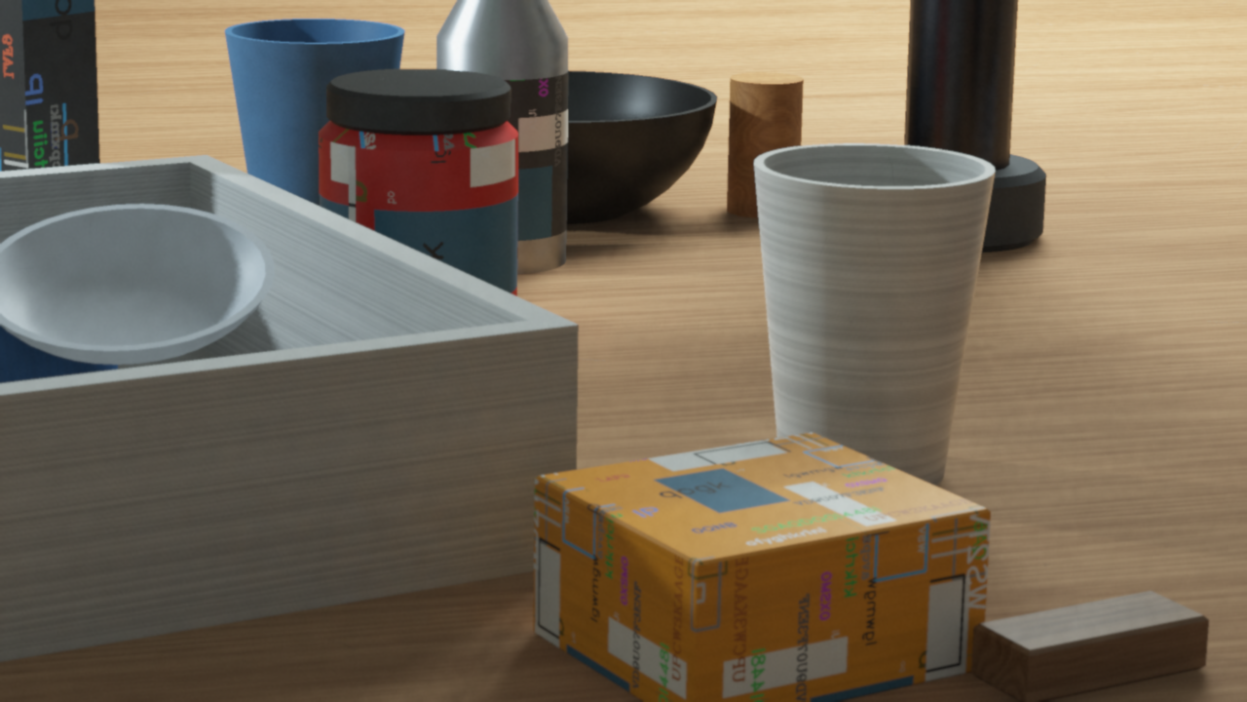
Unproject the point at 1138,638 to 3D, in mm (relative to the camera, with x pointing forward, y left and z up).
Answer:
(742, -139, -78)

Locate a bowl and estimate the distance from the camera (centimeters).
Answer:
(131, 282), 89.4 centimeters

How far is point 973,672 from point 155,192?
432 mm

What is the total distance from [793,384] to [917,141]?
0.398 meters

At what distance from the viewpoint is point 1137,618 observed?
2.461 feet

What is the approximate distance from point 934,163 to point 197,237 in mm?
249

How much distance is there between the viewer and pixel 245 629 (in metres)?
0.775

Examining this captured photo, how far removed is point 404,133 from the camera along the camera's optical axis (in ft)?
3.385

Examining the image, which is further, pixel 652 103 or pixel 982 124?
pixel 652 103

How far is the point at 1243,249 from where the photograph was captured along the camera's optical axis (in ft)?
4.213

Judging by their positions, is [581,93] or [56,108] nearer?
[56,108]

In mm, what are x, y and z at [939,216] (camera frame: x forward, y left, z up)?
(874, -101, 43)

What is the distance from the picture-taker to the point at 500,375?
2.643 feet

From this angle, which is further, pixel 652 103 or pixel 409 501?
pixel 652 103

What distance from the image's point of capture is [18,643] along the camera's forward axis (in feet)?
2.458

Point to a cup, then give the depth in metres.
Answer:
(871,292), 0.879 metres

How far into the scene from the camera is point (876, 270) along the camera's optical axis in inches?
34.49

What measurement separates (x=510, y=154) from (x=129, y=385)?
331 millimetres

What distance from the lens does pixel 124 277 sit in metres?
0.897
